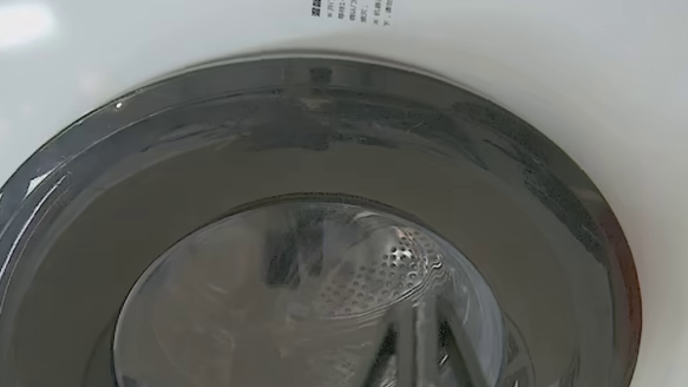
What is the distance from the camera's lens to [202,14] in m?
0.350

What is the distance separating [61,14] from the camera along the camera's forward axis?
1.149ft

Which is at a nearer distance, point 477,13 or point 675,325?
point 477,13

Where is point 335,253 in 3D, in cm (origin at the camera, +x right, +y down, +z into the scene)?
(-0.5, 4.7, 44.1)

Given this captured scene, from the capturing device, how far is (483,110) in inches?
12.87

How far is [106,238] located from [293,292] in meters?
0.146

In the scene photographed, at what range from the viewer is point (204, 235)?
40.7 centimetres

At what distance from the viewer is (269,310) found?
0.465 meters

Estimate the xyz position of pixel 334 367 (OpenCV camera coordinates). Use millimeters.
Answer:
(-7, 152, 494)

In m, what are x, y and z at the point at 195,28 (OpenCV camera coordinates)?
(-0.086, -0.096, 0.353)

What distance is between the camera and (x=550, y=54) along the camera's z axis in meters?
0.354

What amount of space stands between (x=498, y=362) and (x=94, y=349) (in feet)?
0.996

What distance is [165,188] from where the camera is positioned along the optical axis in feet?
1.155

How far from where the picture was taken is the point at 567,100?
1.202 feet

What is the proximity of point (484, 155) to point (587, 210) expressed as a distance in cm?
8.3

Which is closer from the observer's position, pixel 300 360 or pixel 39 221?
pixel 39 221

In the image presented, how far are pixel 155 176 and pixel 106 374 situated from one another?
0.183 m

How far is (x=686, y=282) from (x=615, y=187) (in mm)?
116

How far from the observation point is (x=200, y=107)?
325 millimetres
